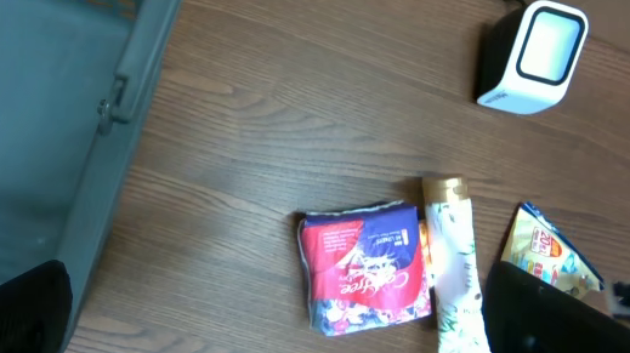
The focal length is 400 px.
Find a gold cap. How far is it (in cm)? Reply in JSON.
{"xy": [444, 189], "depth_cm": 44.0}
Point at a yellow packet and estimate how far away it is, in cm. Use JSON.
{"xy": [539, 250], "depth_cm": 50.9}
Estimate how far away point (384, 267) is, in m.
0.414
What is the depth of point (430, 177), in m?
0.505
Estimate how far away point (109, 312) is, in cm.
41.5
